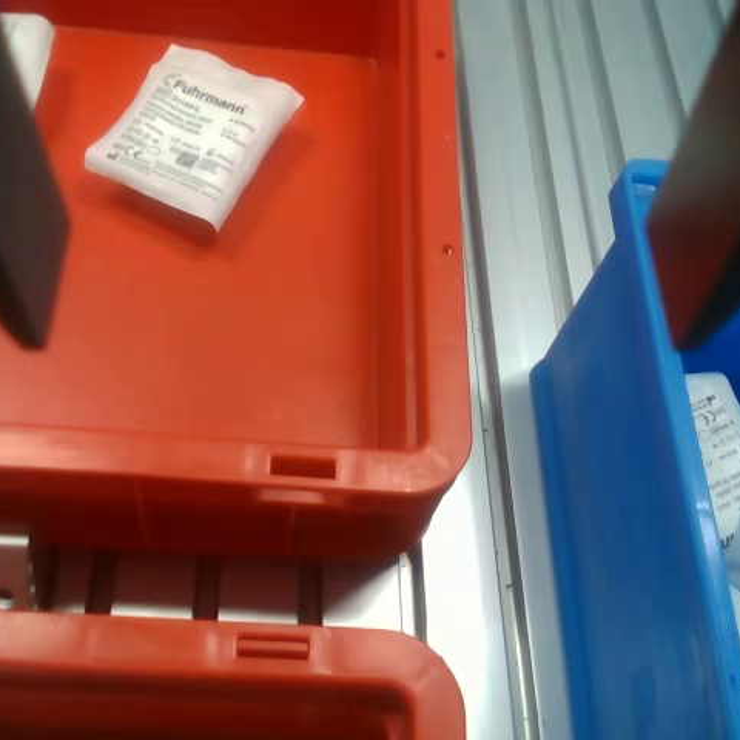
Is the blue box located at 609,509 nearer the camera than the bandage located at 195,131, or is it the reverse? That would be the blue box.
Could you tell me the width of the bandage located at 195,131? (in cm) 6.7 cm or so.
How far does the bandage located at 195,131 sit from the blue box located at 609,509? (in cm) The distance is about 24.6 cm.
